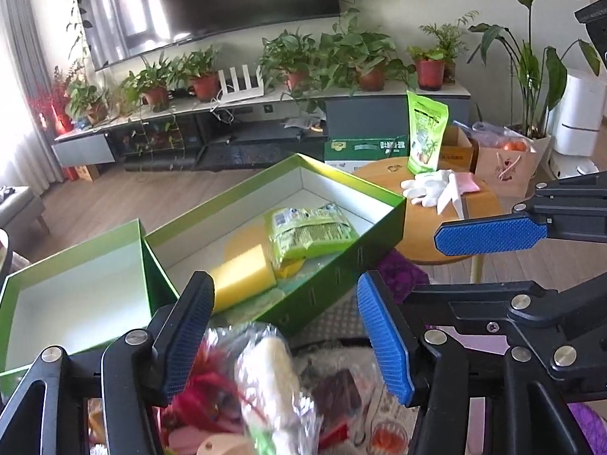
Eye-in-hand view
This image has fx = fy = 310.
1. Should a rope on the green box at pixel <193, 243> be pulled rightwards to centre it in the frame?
Yes.
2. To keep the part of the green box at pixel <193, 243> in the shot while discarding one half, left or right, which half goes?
Right.
